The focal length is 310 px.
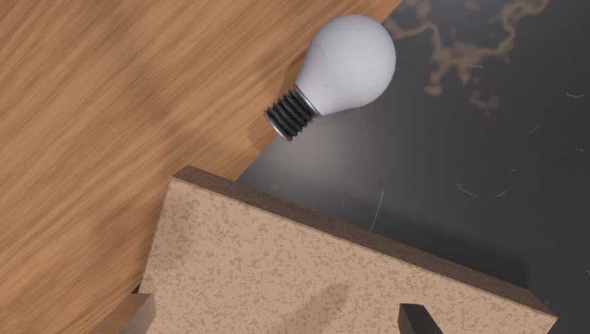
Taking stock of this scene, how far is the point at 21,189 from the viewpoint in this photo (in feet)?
0.518

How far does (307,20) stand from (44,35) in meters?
0.116

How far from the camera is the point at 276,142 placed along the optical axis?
0.480 feet

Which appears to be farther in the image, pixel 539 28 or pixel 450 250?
pixel 450 250

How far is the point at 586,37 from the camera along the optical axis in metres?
0.130

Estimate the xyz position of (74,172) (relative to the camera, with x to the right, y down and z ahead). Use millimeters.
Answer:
(-108, 3, 155)

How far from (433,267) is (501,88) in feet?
0.275

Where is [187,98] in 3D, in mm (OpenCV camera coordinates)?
(-49, -31, 143)

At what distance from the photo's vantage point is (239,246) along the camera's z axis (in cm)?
13.7

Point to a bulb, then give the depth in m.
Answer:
[337, 73], 0.107 m

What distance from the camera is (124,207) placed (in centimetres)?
15.8

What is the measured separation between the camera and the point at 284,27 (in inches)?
5.26

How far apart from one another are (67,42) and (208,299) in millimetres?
131

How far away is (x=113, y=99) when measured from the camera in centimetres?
14.4

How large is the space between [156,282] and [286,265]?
0.060 m

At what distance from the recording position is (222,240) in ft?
0.449

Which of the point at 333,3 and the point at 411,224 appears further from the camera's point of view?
the point at 411,224
